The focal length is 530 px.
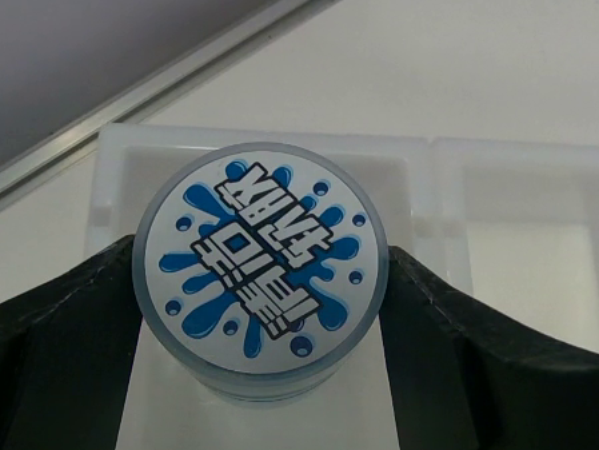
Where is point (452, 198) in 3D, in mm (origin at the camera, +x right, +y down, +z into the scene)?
(55, -10, 188)

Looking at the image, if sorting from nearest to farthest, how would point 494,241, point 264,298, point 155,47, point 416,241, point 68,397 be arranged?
point 68,397 → point 264,298 → point 416,241 → point 494,241 → point 155,47

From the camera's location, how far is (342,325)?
0.11 m

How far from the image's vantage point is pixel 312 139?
0.19 metres

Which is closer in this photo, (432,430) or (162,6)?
(432,430)

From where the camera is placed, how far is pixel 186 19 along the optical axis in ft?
0.98

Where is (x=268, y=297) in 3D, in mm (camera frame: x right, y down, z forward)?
(-7, 16, 116)

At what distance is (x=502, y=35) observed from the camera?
0.30 m

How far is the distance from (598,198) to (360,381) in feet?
0.42

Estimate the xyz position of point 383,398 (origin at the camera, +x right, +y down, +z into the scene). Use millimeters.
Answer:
(37, 77, 237)

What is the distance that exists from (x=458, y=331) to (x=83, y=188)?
21.5 centimetres

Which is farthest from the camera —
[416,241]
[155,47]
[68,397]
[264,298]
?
[155,47]

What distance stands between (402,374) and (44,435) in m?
0.07

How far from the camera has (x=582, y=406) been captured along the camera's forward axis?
53mm

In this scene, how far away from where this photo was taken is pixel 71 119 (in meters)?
0.29

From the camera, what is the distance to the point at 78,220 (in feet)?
0.82

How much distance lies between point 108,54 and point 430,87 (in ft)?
0.58

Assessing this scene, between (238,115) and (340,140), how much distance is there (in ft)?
0.32

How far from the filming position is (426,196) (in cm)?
18.8

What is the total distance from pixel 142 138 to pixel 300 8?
0.576ft

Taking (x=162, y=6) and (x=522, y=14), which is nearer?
(x=162, y=6)

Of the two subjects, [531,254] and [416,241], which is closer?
[416,241]

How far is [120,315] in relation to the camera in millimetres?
120
